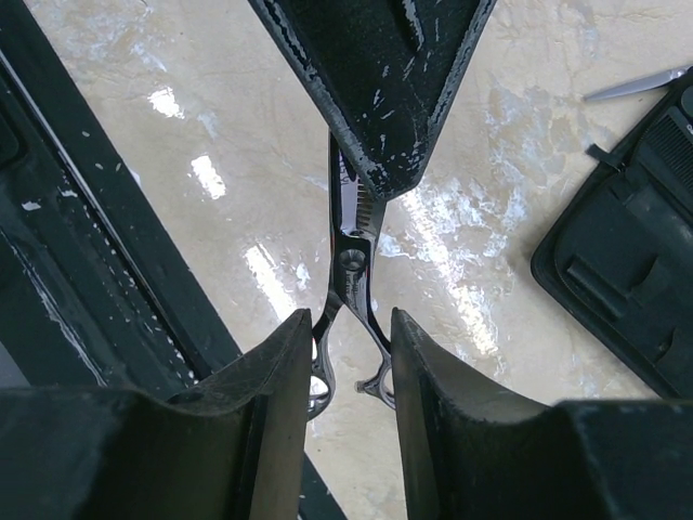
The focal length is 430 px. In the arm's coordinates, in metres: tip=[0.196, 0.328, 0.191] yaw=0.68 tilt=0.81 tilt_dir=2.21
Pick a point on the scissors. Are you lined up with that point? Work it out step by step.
Scissors: pixel (360, 255)
Spot straight below the gripper: (345, 274)
Offset right in the picture ≈ 0.002 m
Offset up in the picture ≈ 0.024 m
Picture right, in the arm's axes = (cos(yaw), sin(yaw)) = (cos(0.68), sin(0.68)) = (0.778, 0.629)
Picture up, in the arm's axes = (-sin(yaw), cos(yaw)) = (-0.629, 0.778)
Move = offset right * picture right + offset up * picture up = 0.002 * (0.778, 0.629) + 0.024 * (-0.629, 0.778) = (-0.014, 0.020) m
New position = tip + move = (0.196, 0.328) + (-0.014, 0.020) = (0.182, 0.348) m
Length of the move = sqrt((-0.014)^2 + 0.020^2) = 0.024 m
Lined up (within 0.02 m)? 0.024 >= 0.02, so no
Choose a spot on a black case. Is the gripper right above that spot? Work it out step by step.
Black case: pixel (614, 260)
Spot straight below the gripper: (345, 274)
Offset right in the picture ≈ 0.199 m
Offset up in the picture ≈ 0.011 m
Picture right, in the arm's axes = (cos(yaw), sin(yaw)) = (cos(0.68), sin(0.68)) = (0.778, 0.629)
Picture up, in the arm's axes = (-sin(yaw), cos(yaw)) = (-0.629, 0.778)
Move = offset right * picture right + offset up * picture up = 0.199 * (0.778, 0.629) + 0.011 * (-0.629, 0.778) = (0.148, 0.134) m
New position = tip + move = (0.196, 0.328) + (0.148, 0.134) = (0.344, 0.462) m
Length of the move = sqrt(0.148^2 + 0.134^2) = 0.200 m
Lined up (within 0.02 m)? 0.200 >= 0.02, so no
